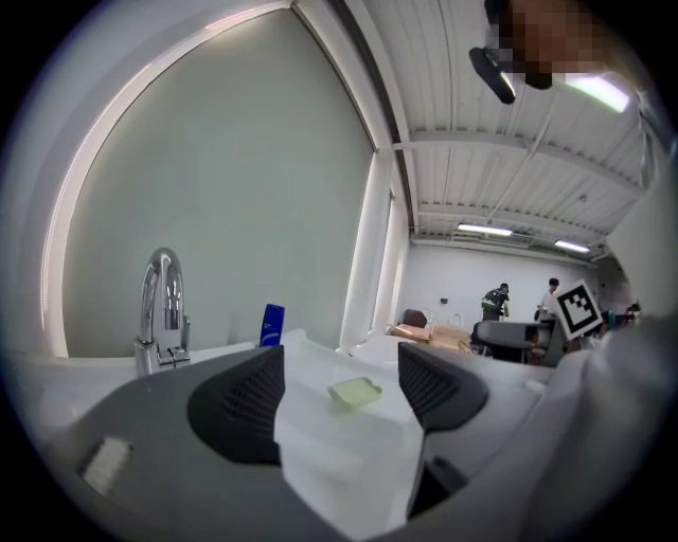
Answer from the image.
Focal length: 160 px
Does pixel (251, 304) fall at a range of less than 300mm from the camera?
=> No
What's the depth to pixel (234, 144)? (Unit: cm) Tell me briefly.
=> The camera is separated from pixel (234, 144) by 38.7cm.
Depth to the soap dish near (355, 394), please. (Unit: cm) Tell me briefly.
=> The distance from the camera to the soap dish near (355, 394) is 33.3cm.
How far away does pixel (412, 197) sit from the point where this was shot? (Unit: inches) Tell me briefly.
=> The estimated depth of pixel (412, 197) from the camera is 100.7in.
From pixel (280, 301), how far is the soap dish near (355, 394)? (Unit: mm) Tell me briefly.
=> The direct distance between pixel (280, 301) and the soap dish near (355, 394) works out to 509mm.
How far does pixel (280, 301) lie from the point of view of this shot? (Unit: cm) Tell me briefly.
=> The estimated depth of pixel (280, 301) from the camera is 69.8cm.
